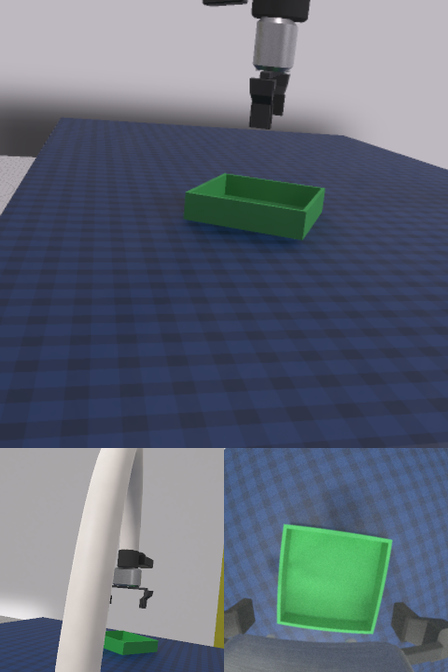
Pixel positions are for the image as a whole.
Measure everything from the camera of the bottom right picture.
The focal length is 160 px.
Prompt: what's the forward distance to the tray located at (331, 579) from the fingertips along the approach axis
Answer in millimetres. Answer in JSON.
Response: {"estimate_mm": 102}

